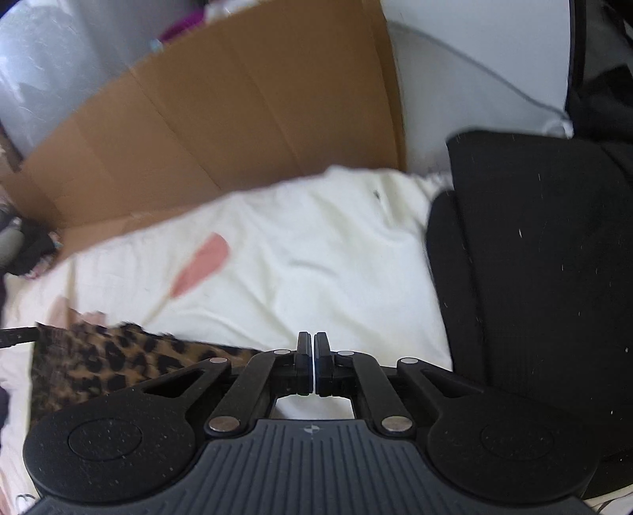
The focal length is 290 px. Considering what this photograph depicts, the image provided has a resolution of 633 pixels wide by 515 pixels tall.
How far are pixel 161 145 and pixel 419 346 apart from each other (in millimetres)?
370

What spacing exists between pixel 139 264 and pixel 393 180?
12.67 inches

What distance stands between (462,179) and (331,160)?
146 millimetres

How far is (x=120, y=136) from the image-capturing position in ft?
1.025

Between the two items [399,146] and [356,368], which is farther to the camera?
[399,146]

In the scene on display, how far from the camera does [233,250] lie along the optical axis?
0.291 metres

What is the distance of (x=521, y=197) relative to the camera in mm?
182

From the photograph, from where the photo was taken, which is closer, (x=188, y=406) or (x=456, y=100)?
(x=188, y=406)

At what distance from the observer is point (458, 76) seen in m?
0.201

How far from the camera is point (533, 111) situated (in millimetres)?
203

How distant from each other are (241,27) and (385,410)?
26.5cm

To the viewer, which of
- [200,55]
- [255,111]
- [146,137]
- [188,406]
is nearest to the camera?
[188,406]

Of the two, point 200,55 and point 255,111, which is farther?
point 255,111

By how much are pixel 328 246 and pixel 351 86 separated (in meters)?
0.146

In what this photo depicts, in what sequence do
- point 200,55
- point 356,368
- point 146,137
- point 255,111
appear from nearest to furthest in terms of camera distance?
1. point 356,368
2. point 200,55
3. point 255,111
4. point 146,137

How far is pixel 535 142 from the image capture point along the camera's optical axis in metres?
0.205

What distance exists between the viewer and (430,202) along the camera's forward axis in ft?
0.799

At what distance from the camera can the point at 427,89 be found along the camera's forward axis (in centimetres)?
22.2

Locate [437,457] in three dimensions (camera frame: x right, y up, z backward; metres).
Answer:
(0.025, -0.037, -0.045)

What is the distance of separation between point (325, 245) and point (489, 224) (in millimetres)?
132

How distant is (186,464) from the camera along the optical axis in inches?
1.66

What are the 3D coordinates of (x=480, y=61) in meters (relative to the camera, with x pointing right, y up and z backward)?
(0.151, 0.187, -0.179)

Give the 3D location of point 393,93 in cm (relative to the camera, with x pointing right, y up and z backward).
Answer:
(7.3, 16.1, -22.5)
